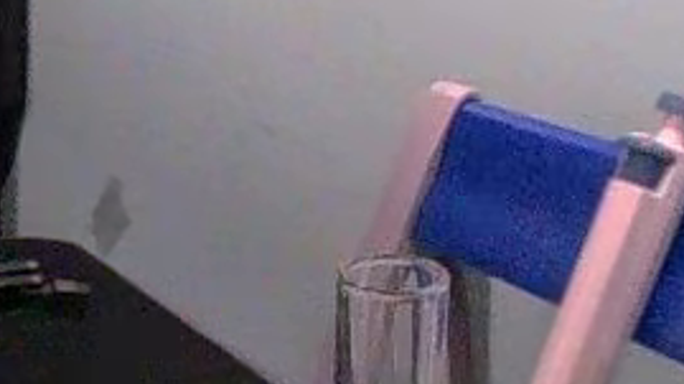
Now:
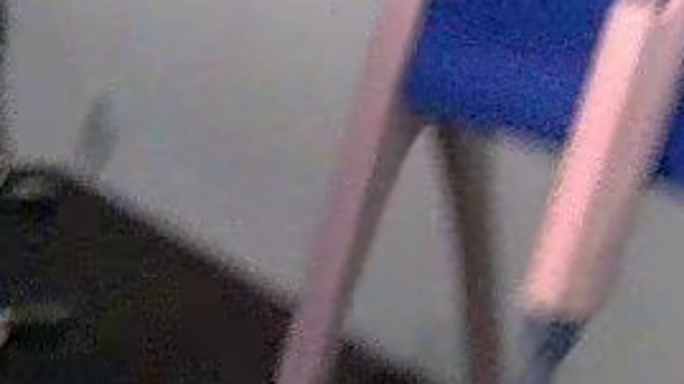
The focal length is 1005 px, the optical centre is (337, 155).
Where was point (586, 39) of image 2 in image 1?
[582, 210]
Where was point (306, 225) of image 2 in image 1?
[309, 328]
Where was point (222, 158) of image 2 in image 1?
[232, 257]
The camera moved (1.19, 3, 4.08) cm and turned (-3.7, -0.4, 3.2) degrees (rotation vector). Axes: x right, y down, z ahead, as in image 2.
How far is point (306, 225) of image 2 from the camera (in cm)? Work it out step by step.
In image 1: (309, 328)
Lens distortion: small
Corrected for the turn = (309, 328) rotated by (3.7, 0.4, -3.2) degrees = (324, 263)
Disparity in y = 263 - 225 = 38 px
Pixels from centre = 263 - 155 = 108 px
Depth = (focal length × move down - pixels from centre × move ahead) / disparity = (1005 × 3 - 108 × 4.08) / 38 = (3015 - 440.64) / 38 = 2574.36 / 38 = 67.7 cm
